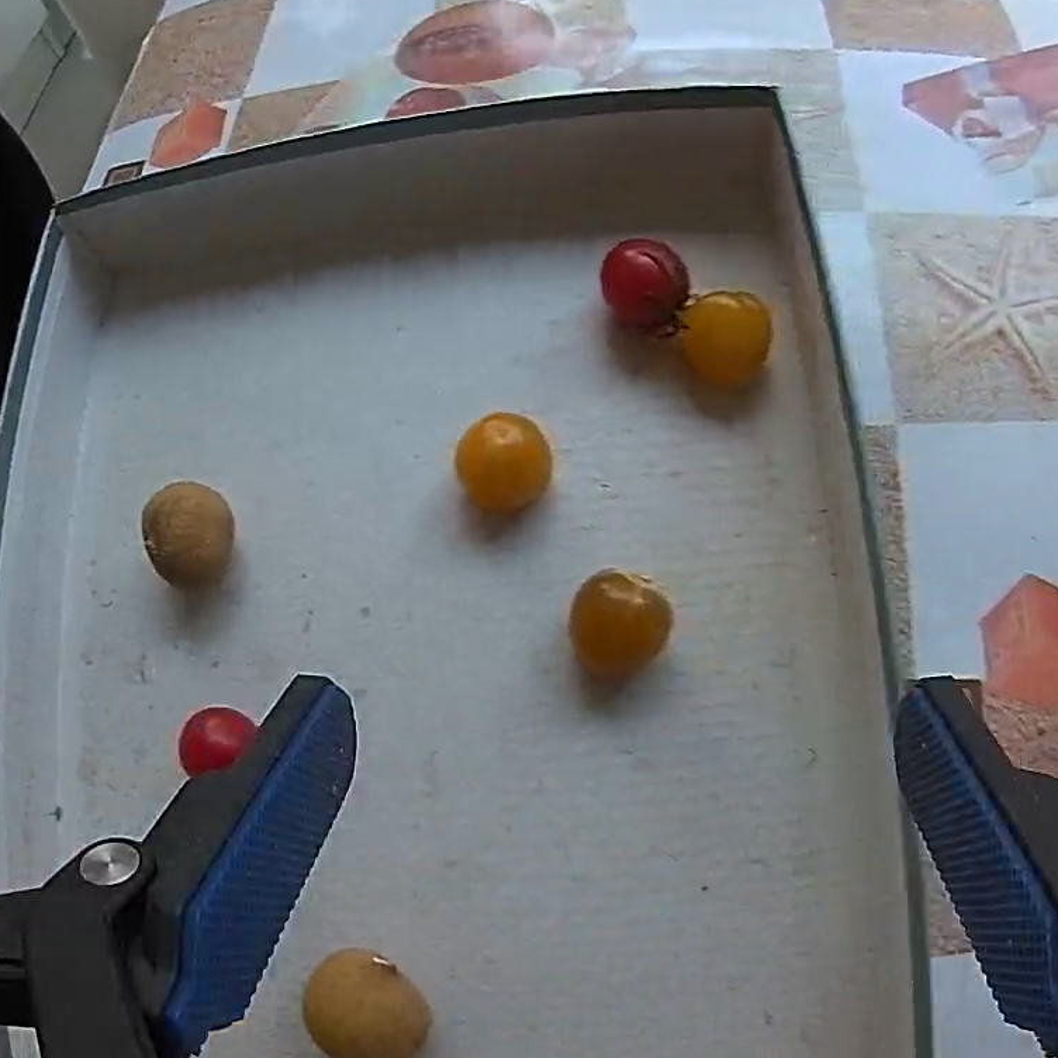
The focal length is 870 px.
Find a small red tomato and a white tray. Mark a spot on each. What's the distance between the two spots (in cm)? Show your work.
Small red tomato: at (642, 279), depth ≈ 20.0 cm
White tray: at (650, 908), depth ≈ 17.0 cm
Offset across the image ≈ 13.9 cm
Depth offset = 20.0 - 17.0 = 3.0 cm
Distance = √(offset across the image² + depth offset²) = √(13.9² + 3.0²) = 14.2 cm
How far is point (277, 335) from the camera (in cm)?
22.4
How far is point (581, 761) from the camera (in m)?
0.181
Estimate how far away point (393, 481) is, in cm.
20.7
